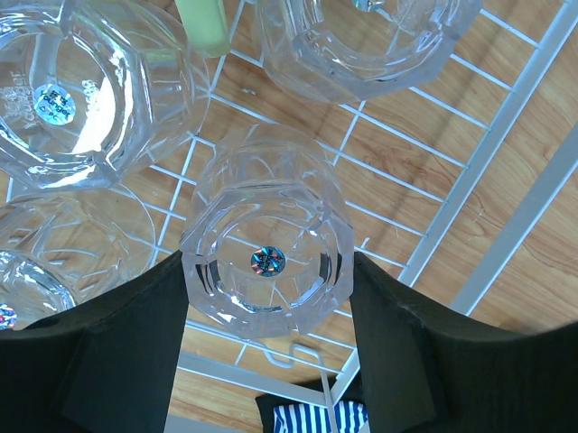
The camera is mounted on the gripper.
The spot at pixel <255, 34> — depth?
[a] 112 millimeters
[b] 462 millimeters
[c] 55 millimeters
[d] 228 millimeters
[d] 228 millimeters
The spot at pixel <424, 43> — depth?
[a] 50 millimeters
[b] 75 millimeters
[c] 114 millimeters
[c] 114 millimeters
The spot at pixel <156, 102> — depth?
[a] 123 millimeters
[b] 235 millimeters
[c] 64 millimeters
[a] 123 millimeters
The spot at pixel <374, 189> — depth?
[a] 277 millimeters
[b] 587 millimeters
[a] 277 millimeters
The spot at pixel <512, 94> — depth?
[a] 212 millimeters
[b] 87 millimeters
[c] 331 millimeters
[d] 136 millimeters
[a] 212 millimeters
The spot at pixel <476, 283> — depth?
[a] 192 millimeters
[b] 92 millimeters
[a] 192 millimeters
